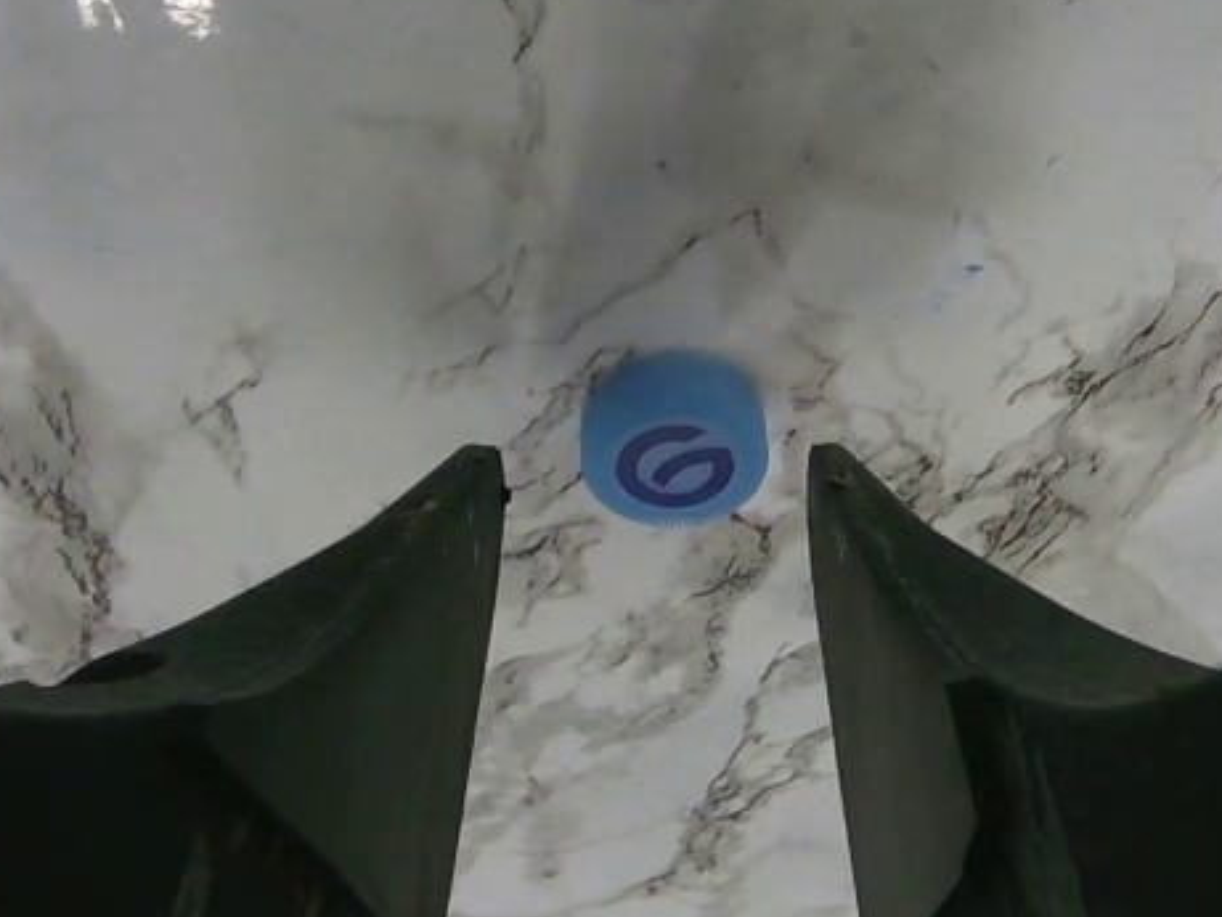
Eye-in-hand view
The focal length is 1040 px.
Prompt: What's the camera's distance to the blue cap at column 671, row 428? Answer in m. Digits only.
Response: 0.168

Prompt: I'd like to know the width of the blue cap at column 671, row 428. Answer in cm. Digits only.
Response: 3.0

